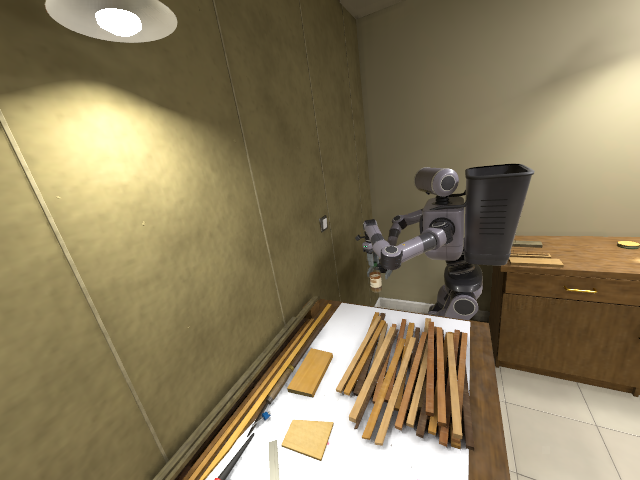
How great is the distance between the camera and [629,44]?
4.700ft

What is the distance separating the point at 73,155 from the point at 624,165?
2619 mm

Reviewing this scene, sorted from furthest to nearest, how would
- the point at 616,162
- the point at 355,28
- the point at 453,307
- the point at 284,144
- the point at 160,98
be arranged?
the point at 355,28 → the point at 616,162 → the point at 453,307 → the point at 284,144 → the point at 160,98

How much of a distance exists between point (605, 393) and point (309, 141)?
7.498 ft

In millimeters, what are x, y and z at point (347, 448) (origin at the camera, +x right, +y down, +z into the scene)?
(79, 602, 754)

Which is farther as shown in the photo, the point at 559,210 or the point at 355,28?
the point at 355,28

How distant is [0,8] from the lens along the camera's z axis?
0.462 m

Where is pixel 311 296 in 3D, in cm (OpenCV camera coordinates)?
(-4.8, 31.7, 146.3)

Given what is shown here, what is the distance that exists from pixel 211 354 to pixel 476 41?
2.333 metres

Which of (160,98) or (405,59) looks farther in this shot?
(405,59)

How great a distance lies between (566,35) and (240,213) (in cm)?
212.4

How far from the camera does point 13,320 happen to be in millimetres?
483

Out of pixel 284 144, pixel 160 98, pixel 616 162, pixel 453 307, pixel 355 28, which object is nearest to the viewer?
pixel 160 98

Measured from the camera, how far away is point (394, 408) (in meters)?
0.838

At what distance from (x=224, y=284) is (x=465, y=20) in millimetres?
2180

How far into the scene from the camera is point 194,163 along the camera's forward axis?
0.804 metres

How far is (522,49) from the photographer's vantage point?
1.625 metres

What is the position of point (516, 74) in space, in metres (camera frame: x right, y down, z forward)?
(1.261, -1.062, 1.675)

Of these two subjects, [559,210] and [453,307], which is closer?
[453,307]

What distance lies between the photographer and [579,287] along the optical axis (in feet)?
4.727

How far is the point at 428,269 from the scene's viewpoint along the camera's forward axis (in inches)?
93.56

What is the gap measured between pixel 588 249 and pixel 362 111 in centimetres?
179.4

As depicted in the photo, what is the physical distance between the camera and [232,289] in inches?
37.41
